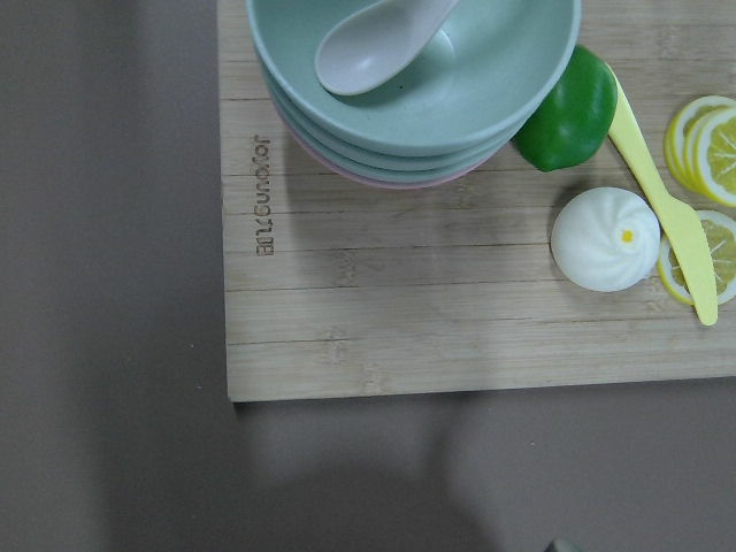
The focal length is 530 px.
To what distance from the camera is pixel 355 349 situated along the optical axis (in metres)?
0.310

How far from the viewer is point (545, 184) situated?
0.320 meters

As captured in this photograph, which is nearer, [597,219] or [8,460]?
[597,219]

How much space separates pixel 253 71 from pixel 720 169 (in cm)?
27.9

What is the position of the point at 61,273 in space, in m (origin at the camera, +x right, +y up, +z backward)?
(-0.183, 0.001, -0.316)

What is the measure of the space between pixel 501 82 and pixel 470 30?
3.7 cm

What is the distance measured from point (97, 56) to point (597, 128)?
0.961 feet

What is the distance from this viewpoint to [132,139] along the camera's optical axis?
32.2 cm

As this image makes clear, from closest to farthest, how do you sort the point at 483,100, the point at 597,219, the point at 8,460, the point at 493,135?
the point at 493,135
the point at 483,100
the point at 597,219
the point at 8,460

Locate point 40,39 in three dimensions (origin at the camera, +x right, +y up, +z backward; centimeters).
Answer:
(-19.9, 14.2, -32.0)

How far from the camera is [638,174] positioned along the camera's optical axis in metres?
0.316

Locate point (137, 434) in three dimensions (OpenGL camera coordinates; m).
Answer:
(-0.138, -0.095, -0.316)

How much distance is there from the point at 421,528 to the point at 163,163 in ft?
0.891

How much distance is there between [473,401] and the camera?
32.9 cm

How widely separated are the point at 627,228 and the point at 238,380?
23.0 centimetres

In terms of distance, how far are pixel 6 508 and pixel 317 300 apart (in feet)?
0.723

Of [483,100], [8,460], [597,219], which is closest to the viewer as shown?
[483,100]

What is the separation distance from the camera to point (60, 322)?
0.315 m

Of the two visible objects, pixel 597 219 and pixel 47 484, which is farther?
pixel 47 484

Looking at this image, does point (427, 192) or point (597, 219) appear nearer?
point (597, 219)

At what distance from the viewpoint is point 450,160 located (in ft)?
0.726

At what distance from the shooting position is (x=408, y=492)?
0.325 m

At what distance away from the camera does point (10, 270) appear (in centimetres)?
31.5
